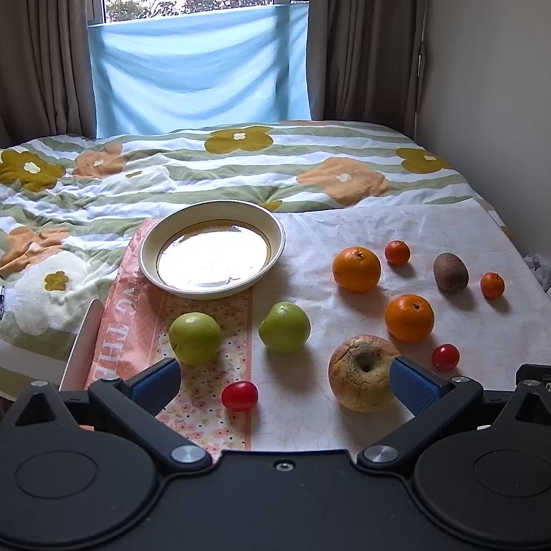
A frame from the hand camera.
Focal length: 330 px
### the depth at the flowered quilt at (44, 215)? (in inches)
34 in.

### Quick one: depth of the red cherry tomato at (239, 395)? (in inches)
11 in.

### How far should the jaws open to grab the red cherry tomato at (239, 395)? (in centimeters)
4 cm, roughly.

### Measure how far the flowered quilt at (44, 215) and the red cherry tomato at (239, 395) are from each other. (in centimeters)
Roughly 101 cm in a straight line.

